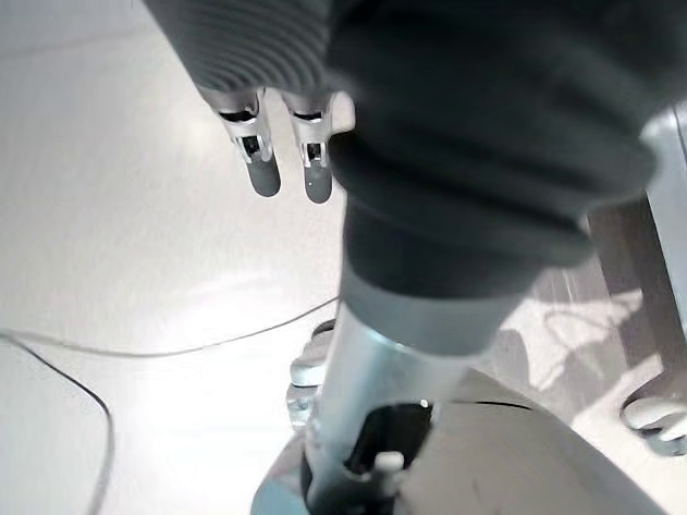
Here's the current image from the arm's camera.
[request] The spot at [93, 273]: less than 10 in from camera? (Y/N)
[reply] N
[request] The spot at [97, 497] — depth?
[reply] 23.3 in
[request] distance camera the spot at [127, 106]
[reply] 27.2 in
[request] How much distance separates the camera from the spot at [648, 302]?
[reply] 27.8 in
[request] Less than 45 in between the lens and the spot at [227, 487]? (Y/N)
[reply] Y
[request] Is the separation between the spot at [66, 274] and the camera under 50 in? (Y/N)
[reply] Y
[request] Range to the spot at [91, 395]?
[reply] 24.2 in
